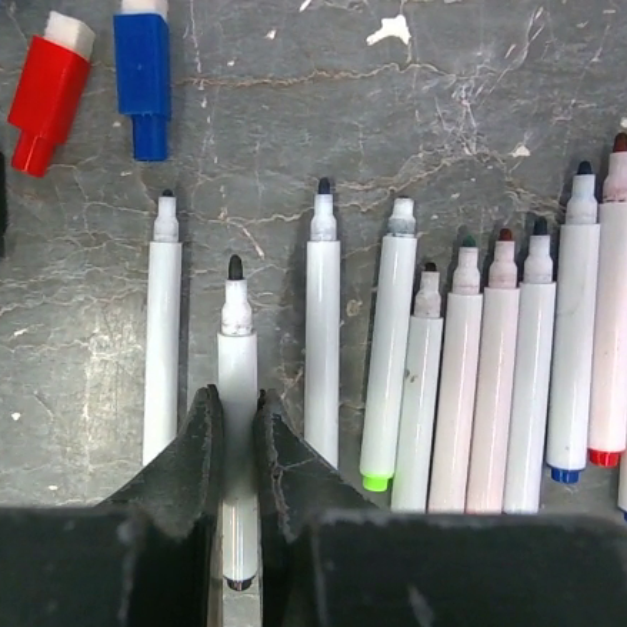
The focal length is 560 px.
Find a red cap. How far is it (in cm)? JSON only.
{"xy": [54, 74], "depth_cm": 14.1}
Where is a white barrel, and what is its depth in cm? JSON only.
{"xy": [537, 296], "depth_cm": 14.5}
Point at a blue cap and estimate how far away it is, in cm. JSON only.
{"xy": [559, 474], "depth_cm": 15.4}
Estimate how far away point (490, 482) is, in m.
0.155
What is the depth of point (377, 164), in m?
0.150
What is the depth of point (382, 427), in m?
0.155
